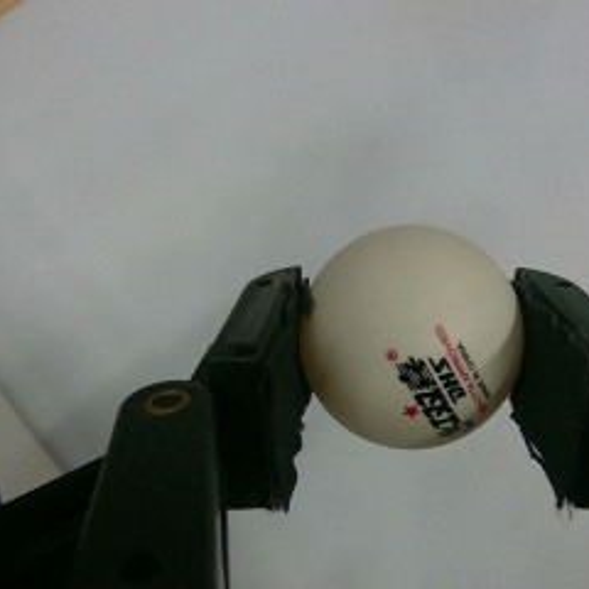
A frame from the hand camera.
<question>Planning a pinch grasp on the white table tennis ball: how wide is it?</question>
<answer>Around 3.8 cm</answer>
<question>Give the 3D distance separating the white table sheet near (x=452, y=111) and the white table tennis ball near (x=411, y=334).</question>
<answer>Around 20.1 cm</answer>
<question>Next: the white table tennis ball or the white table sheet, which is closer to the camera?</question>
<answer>The white table tennis ball</answer>
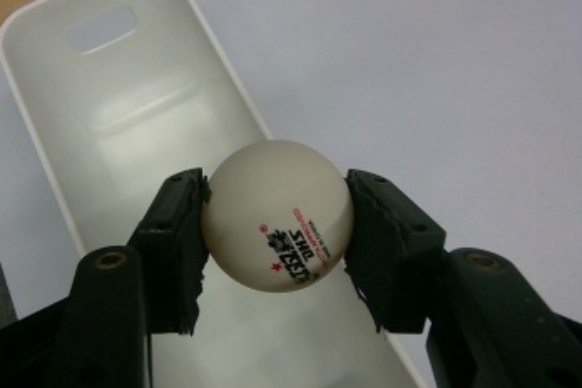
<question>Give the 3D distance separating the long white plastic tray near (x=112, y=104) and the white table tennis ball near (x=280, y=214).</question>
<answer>Around 21.3 cm</answer>
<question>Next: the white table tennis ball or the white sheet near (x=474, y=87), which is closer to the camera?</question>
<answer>The white table tennis ball</answer>
